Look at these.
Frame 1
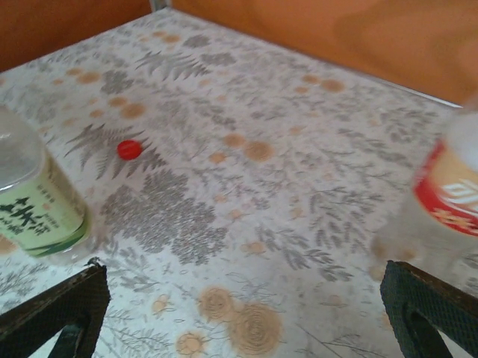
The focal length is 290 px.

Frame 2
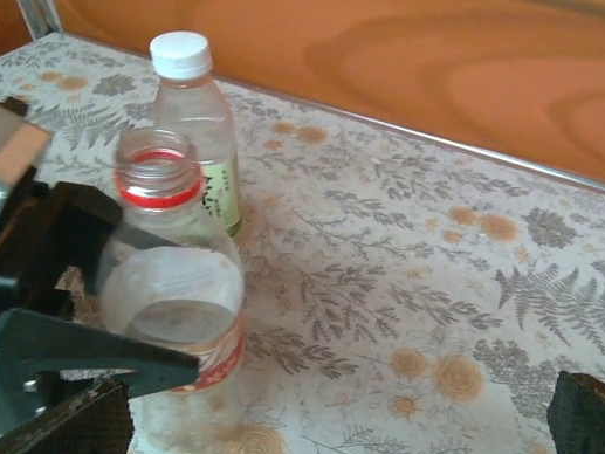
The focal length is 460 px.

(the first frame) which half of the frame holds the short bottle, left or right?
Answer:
left
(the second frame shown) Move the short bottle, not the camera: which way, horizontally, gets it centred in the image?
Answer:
right
